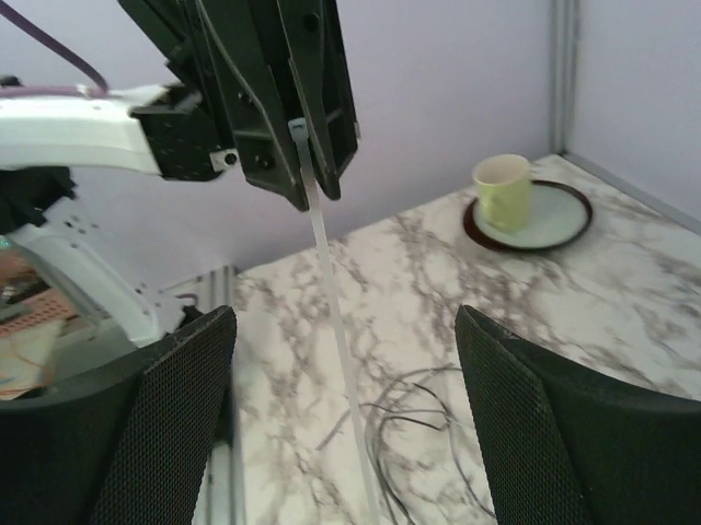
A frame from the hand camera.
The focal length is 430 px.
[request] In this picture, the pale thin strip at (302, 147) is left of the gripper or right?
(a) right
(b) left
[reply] b
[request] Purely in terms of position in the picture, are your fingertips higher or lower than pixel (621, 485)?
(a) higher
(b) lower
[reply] a
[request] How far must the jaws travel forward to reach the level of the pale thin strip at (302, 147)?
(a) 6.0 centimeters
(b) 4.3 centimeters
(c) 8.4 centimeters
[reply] a
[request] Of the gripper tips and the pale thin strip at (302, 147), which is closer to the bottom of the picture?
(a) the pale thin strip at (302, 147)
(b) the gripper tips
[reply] b
